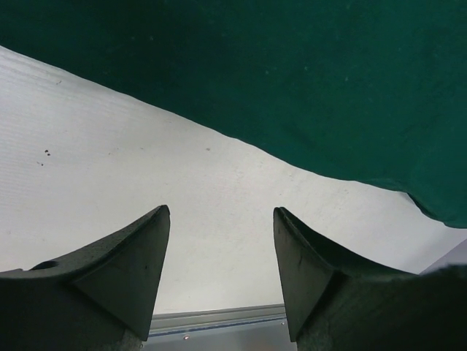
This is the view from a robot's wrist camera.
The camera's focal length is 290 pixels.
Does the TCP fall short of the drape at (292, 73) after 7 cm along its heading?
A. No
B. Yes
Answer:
B
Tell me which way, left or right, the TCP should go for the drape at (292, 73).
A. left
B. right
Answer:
B
